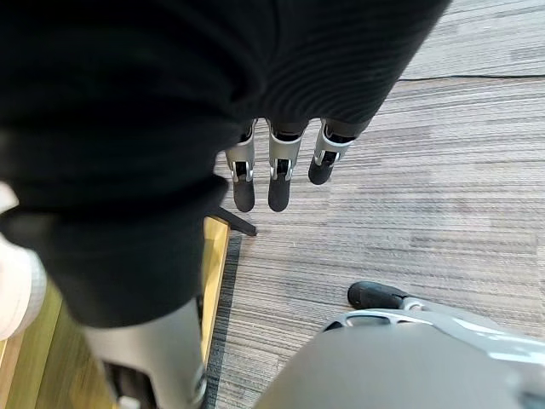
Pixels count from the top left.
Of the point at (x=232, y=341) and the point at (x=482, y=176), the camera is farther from the point at (x=232, y=341).
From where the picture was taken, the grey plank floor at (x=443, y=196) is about 50 cm away.
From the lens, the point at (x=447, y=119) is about 53 cm away.
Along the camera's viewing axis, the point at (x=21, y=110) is 4 cm out.
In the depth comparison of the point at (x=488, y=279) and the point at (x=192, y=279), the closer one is the point at (x=192, y=279).
